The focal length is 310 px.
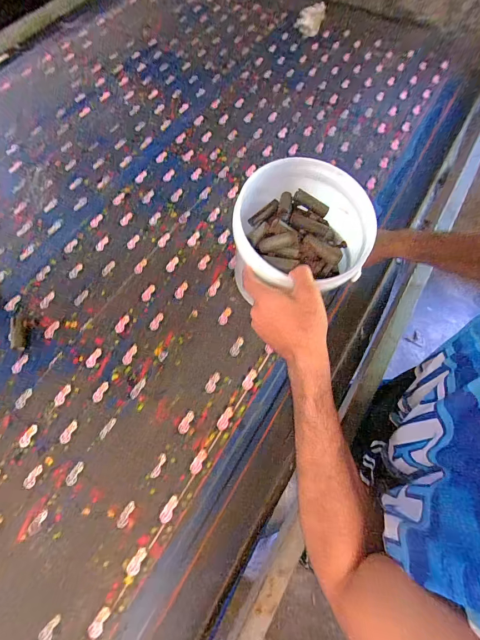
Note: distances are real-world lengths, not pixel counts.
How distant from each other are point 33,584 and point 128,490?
0.158 metres

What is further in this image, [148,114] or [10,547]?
[148,114]

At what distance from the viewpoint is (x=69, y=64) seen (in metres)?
0.899

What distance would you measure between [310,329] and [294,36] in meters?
1.065

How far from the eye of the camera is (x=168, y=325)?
0.574m

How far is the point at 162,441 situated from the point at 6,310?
392 mm

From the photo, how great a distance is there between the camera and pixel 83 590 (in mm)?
422

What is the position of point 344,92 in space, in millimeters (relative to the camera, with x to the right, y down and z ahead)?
(291, -636, 866)

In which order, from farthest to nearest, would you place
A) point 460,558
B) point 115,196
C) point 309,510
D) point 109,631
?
point 115,196 > point 109,631 > point 309,510 > point 460,558

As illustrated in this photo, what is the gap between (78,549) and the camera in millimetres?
439

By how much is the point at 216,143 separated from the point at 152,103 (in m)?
0.234

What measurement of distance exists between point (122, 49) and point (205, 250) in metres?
1.015

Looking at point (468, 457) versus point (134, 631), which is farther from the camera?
point (134, 631)

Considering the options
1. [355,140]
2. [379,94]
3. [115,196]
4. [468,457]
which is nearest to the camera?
[468,457]

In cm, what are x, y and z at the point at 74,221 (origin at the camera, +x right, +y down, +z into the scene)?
(-35.9, -21.4, 67.1)

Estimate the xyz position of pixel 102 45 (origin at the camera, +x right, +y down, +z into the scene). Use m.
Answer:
(-0.485, -0.969, 1.093)

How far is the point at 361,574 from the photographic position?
27.8cm

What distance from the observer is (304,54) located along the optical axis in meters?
0.910

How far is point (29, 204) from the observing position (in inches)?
27.16

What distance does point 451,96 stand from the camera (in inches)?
35.21

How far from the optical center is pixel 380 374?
564mm

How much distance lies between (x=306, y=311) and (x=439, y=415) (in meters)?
0.165

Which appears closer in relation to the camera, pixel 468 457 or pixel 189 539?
pixel 468 457
